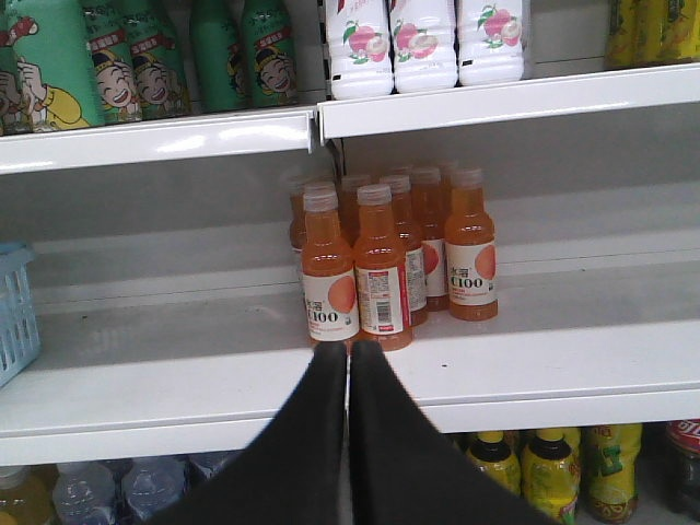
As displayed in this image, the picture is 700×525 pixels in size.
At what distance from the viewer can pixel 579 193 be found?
2.713 feet

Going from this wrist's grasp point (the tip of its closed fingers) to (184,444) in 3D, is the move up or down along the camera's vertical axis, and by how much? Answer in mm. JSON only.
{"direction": "down", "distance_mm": 173}

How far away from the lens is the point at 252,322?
0.779 metres

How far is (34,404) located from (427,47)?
0.576 m

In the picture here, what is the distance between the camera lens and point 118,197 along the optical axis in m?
0.852

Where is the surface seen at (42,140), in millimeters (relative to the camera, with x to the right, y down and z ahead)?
(-261, -91, 467)

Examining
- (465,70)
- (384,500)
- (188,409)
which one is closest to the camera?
(384,500)

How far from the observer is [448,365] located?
0.606 metres

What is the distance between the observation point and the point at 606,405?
1.732 feet

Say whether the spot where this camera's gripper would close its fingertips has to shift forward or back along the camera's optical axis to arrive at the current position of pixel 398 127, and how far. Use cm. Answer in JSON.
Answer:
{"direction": "forward", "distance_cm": 33.6}

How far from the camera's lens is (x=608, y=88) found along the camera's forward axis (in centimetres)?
44.1

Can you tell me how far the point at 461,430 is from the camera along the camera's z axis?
541 millimetres

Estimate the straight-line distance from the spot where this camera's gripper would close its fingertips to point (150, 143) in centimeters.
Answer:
40.3

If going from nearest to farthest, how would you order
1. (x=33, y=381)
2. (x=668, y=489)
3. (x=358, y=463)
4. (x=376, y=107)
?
1. (x=358, y=463)
2. (x=376, y=107)
3. (x=33, y=381)
4. (x=668, y=489)

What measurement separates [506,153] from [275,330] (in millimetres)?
432

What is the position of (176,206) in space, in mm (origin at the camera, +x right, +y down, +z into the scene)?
(-268, -63, 854)

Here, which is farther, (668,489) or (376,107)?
(668,489)

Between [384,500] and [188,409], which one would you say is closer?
[384,500]

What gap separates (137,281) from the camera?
885 mm

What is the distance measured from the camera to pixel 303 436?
0.257 feet

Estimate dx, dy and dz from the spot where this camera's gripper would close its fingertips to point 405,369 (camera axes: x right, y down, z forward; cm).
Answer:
(6.5, 10.8, 48.6)

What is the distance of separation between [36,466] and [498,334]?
0.628 metres

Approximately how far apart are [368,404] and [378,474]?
2.0 cm

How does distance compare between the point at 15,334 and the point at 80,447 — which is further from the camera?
the point at 15,334

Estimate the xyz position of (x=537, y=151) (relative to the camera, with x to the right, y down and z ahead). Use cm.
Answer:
(28.5, -14.2, 81.3)

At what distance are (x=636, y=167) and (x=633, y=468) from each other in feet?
1.397

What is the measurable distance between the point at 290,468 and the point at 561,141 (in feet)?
2.715
